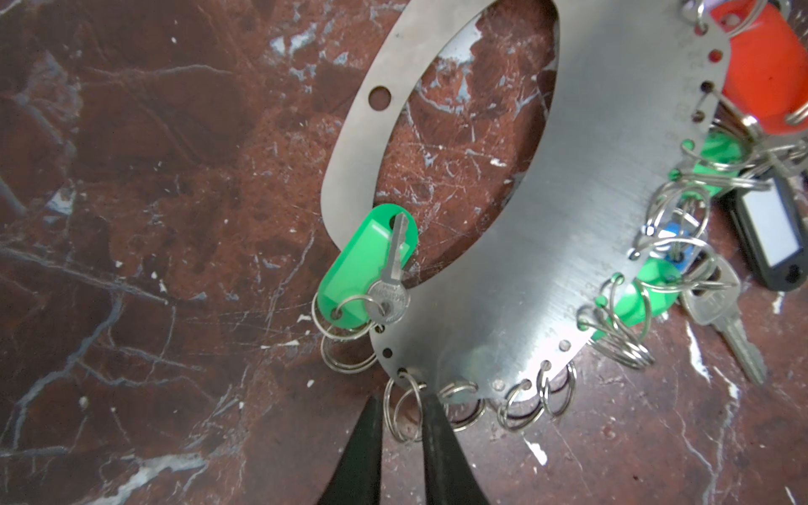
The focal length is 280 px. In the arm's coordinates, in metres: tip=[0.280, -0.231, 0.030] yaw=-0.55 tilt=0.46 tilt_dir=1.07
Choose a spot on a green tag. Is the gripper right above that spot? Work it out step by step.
Green tag: at (354, 270)
Spot straight below the gripper: (401, 389)
Offset right in the image ~ -0.016 m
Offset up in the image ~ 0.044 m
Image right, in the arm's axes = (cos(yaw), sin(yaw)) = (cos(-0.55), sin(-0.55)) = (0.853, -0.523)
Image up, in the arm's axes = (-sin(yaw), cos(yaw)) = (0.523, 0.853)
Move = offset right * image right + offset up * image up = -0.016 * (0.853, -0.523) + 0.044 * (0.523, 0.853) = (0.009, 0.046) m
Goal = tip + move = (0.280, -0.231) + (0.009, 0.046) = (0.289, -0.185) m
Length of the move = sqrt(0.009**2 + 0.046**2) = 0.047 m
Lined up (within 0.02 m)? 0.047 >= 0.02, so no
